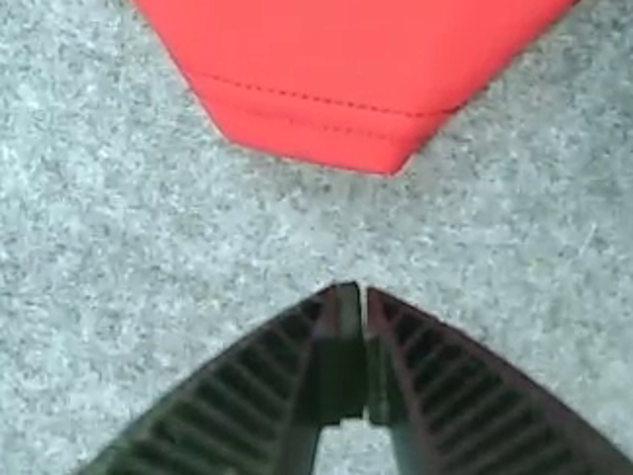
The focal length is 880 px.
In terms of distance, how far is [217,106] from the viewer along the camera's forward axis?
198mm

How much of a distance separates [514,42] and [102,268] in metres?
0.122

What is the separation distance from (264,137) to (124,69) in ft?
0.157

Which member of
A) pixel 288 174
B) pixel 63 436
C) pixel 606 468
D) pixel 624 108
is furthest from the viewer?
pixel 63 436

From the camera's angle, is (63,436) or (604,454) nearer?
(604,454)

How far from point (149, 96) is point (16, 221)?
0.170ft

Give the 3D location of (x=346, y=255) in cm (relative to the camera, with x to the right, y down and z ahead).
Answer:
(0.7, 0.4, 21.3)

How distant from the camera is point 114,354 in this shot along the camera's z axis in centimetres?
24.1

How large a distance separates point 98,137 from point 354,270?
0.241 ft

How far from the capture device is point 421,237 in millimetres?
206

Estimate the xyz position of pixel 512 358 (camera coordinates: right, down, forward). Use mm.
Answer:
(46, 28, 205)

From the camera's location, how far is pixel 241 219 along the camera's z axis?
0.221 meters

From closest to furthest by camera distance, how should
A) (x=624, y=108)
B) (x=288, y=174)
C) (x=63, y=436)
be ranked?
(x=624, y=108) < (x=288, y=174) < (x=63, y=436)

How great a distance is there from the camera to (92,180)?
23.2 cm

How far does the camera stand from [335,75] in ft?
0.608

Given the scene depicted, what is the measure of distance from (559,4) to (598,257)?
0.057 metres

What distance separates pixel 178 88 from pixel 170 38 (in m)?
0.024

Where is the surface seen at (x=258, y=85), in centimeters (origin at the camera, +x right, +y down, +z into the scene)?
(-1.3, -3.3, 19.1)

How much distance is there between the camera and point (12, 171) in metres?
0.239

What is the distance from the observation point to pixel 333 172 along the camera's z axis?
210 mm

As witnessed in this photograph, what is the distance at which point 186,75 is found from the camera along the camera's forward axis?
7.84 inches

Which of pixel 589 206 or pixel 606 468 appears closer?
pixel 606 468
